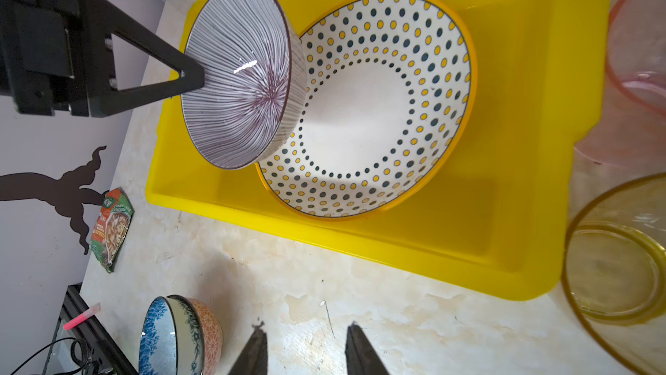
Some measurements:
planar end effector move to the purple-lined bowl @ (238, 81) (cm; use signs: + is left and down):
[6, -8]
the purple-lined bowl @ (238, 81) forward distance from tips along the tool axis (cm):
17
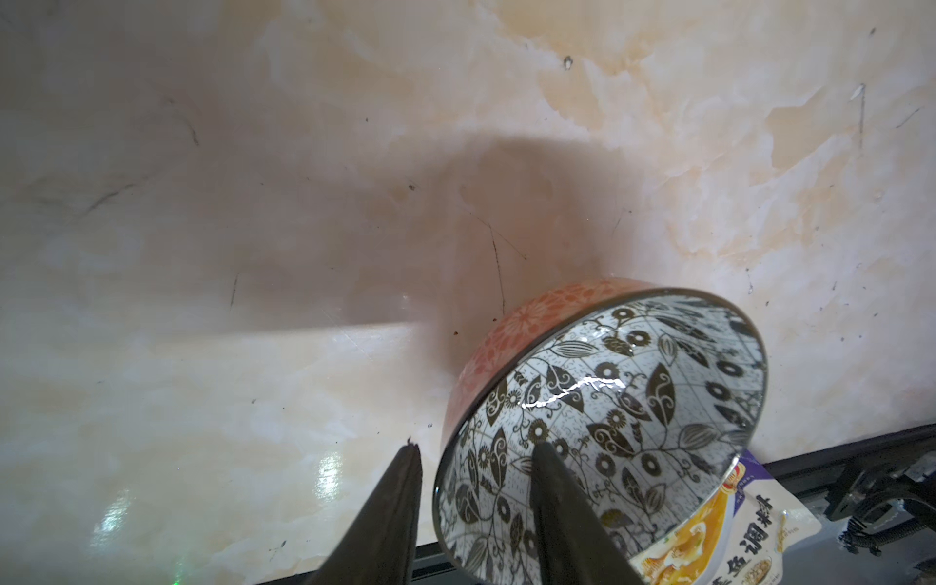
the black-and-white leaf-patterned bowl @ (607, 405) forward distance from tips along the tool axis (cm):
5
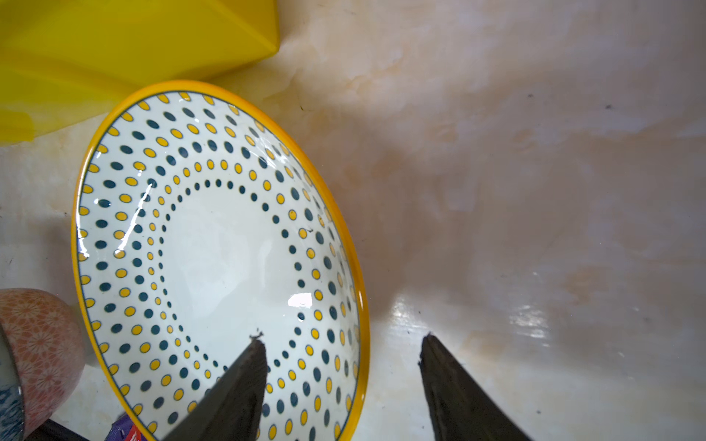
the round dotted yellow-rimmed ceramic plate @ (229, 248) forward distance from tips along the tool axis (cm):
7
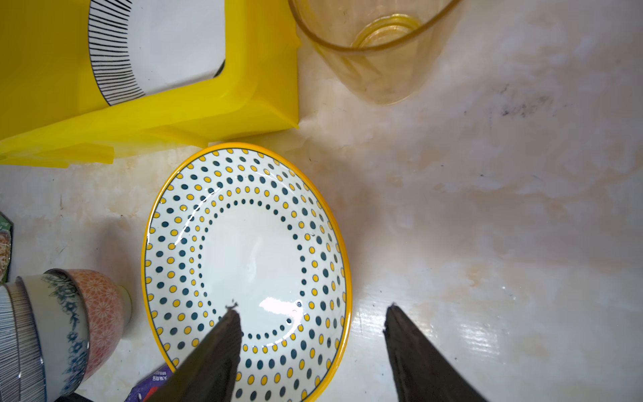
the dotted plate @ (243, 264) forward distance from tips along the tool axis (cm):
10
